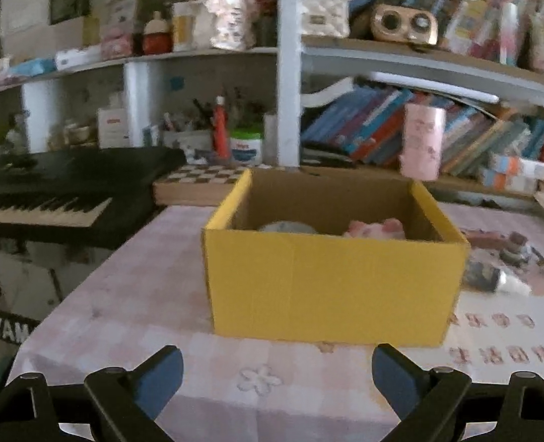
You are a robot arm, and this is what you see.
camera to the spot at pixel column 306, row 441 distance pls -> Approximately 11.0 inches
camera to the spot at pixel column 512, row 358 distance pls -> Approximately 12.4 inches
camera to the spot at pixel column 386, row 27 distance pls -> Approximately 26.9 inches
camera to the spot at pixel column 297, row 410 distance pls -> Approximately 10.9 inches
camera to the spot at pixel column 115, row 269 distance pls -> Approximately 19.0 inches
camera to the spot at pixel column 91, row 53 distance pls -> Approximately 34.1 inches
